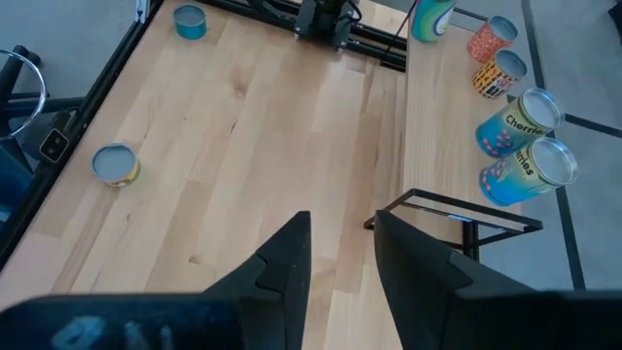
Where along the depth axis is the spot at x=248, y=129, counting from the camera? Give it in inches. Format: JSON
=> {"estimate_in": 23.6}
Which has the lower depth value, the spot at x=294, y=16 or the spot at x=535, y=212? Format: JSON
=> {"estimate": "spot at x=294, y=16"}
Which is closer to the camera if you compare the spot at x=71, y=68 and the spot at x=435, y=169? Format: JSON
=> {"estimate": "spot at x=435, y=169"}
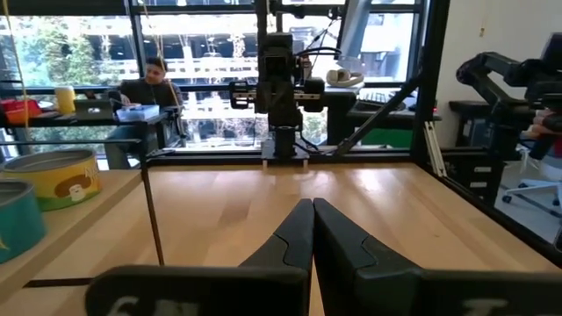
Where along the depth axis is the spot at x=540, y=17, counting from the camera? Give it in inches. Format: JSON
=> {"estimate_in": 106.2}
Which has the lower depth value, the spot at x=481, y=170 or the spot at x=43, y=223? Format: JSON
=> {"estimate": "spot at x=43, y=223"}
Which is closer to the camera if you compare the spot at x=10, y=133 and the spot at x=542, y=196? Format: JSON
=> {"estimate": "spot at x=10, y=133"}
